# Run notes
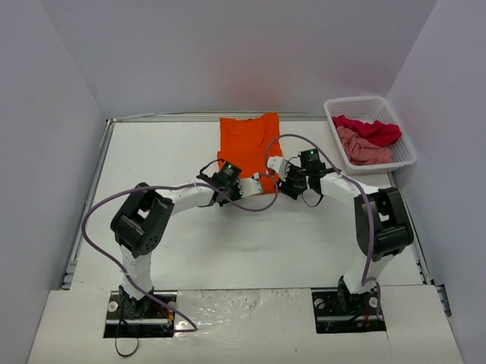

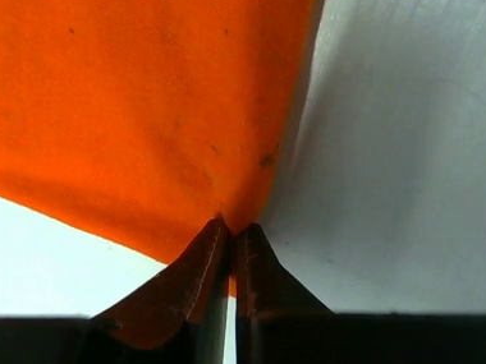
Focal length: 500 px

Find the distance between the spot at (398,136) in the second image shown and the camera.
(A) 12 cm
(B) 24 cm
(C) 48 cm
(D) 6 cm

(A)

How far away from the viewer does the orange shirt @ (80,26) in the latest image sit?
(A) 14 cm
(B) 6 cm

(A)

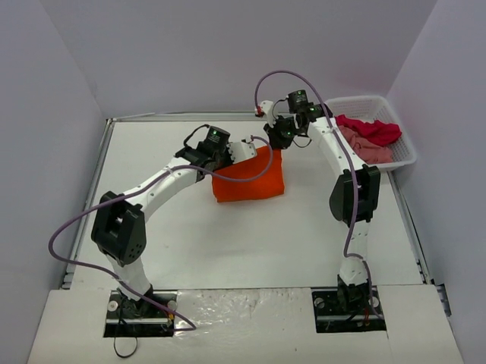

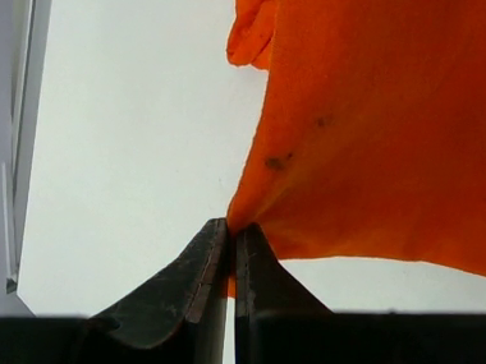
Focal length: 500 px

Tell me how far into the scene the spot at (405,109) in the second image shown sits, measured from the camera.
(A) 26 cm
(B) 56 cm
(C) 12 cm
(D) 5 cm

(C)

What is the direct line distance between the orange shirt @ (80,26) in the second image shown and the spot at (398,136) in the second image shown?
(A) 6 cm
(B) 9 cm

(B)

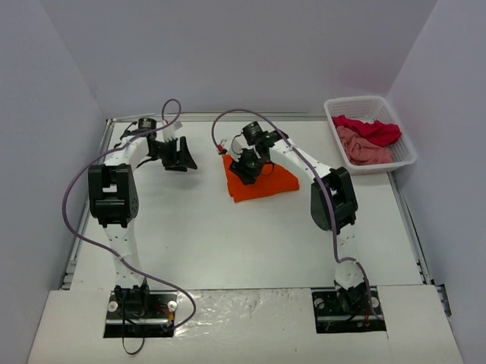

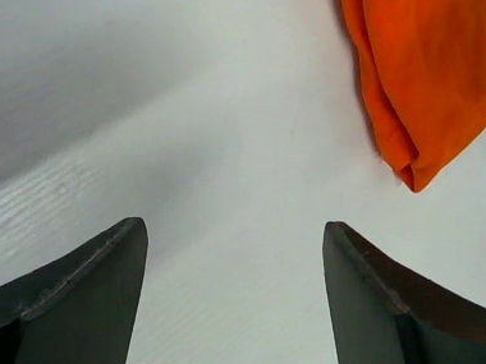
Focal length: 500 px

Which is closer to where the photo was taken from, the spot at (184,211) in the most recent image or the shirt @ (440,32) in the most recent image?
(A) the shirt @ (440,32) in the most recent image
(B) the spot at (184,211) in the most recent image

(B)

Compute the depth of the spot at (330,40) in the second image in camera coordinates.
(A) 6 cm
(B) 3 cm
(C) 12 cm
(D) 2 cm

(C)

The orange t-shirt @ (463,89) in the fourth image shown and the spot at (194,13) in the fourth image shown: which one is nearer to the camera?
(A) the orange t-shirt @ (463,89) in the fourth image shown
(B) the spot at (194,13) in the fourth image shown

(A)

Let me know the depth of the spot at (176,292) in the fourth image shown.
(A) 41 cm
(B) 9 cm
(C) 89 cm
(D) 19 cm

(B)

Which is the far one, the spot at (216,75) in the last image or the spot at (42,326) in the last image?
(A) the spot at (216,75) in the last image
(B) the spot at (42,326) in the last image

(A)

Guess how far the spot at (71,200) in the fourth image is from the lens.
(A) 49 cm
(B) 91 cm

(A)

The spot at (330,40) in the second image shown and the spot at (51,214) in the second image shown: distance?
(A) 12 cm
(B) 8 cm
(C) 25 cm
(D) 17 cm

(A)

